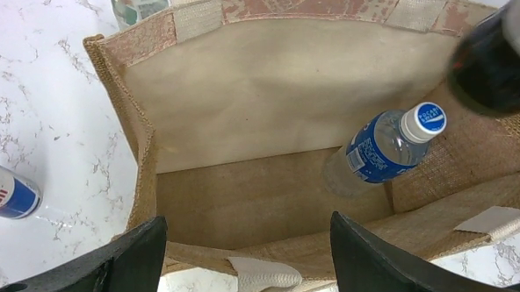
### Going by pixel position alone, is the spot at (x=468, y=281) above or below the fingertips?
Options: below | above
below

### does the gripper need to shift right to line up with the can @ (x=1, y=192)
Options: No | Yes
No

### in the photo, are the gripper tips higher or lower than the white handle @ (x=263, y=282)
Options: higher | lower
higher

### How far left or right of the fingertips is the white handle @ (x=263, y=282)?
right by 0.009 meters

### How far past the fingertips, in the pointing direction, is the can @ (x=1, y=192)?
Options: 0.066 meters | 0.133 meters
0.133 meters

